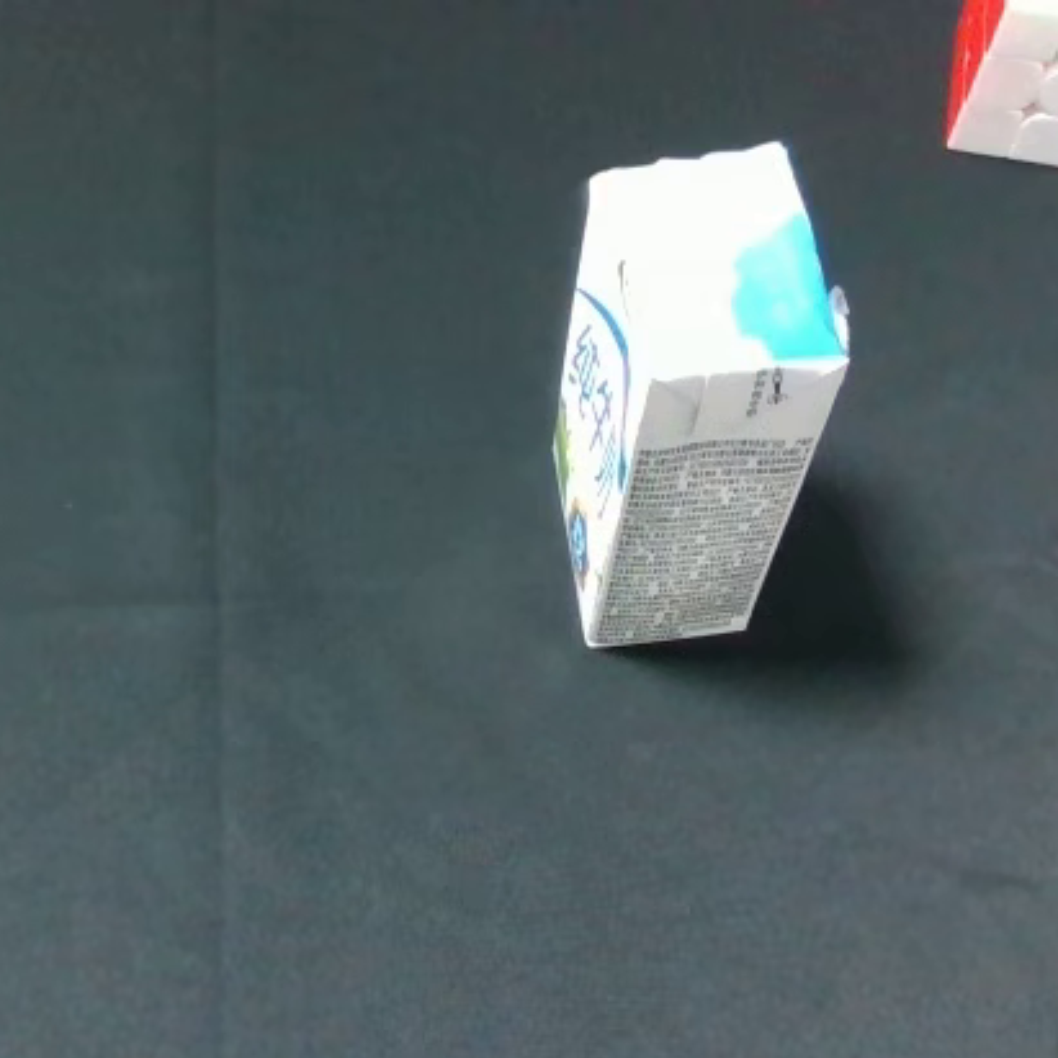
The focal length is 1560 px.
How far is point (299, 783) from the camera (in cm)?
38.7
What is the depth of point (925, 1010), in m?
0.353
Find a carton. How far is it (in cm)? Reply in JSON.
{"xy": [706, 335], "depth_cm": 31.9}
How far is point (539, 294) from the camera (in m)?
0.463
